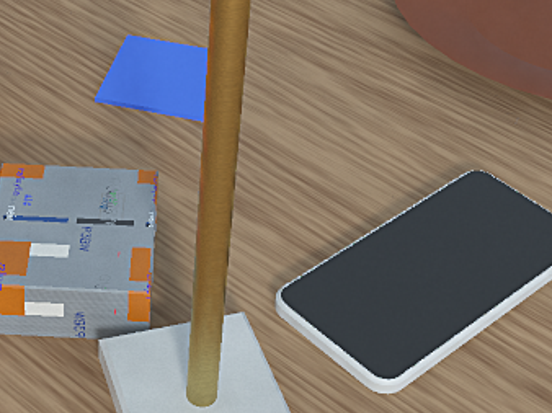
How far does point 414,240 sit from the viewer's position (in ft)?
1.944

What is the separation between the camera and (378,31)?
73.6 cm

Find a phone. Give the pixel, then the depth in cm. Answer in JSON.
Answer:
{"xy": [428, 279], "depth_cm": 57.4}

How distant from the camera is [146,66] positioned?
0.687 metres

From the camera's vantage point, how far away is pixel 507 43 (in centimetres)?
73.0

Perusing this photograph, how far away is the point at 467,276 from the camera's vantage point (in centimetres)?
57.8

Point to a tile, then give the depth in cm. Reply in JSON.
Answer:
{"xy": [157, 79], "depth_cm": 67.9}

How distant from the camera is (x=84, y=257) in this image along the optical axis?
1.754ft

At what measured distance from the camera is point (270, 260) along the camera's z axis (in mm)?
586

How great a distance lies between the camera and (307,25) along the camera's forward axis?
0.735 metres
